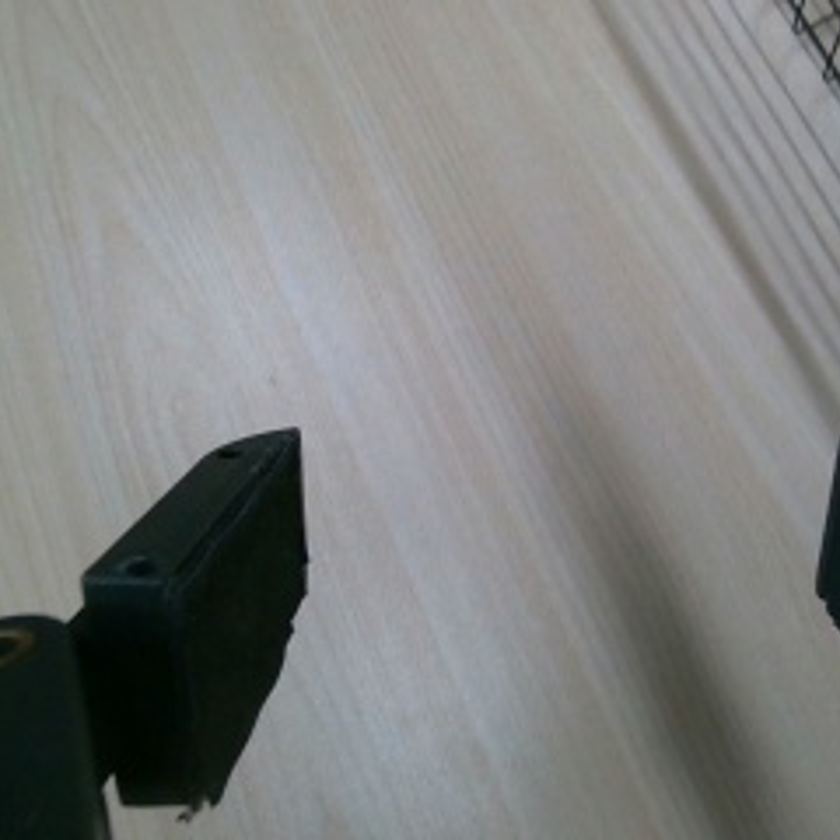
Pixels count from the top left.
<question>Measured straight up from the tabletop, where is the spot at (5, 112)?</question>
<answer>Its height is 0 inches.</answer>
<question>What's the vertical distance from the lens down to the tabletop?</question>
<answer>It's 7 inches up.</answer>
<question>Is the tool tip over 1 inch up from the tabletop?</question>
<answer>yep</answer>
